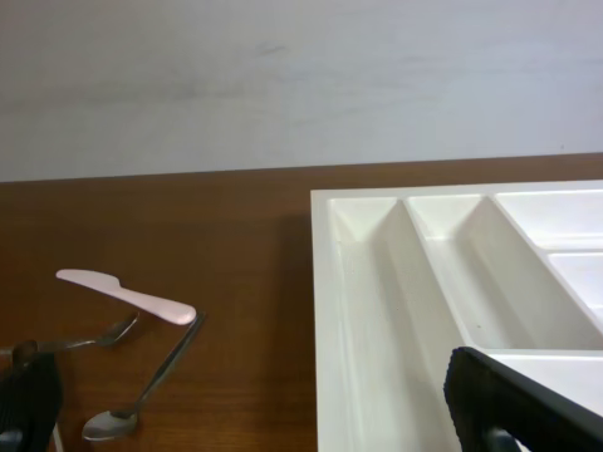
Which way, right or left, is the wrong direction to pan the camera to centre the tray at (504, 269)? left
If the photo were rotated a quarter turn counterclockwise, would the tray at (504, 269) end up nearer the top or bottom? top
